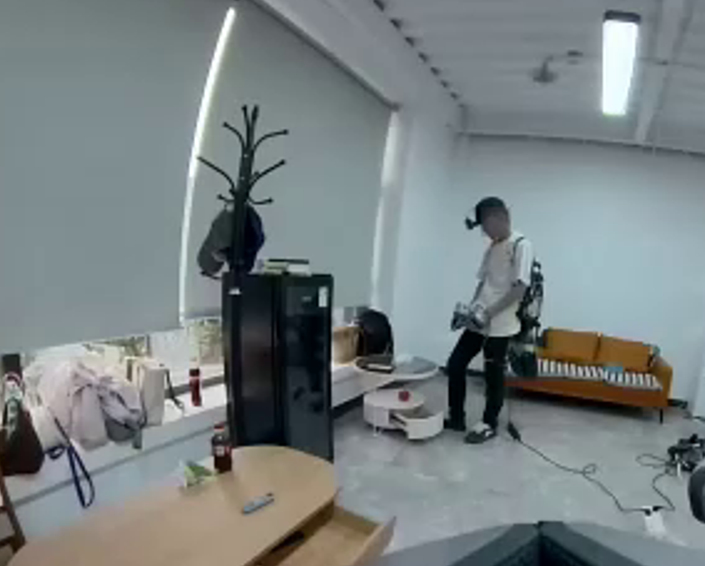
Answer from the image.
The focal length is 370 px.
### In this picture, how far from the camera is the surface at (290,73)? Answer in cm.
~242.3 centimetres

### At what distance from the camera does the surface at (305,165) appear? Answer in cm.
~265.3 centimetres

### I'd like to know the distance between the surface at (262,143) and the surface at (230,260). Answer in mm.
~950 millimetres

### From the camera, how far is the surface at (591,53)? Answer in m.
~2.200 metres

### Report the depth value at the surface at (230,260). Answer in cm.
~172.7 centimetres

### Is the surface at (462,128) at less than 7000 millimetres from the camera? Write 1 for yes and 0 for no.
1

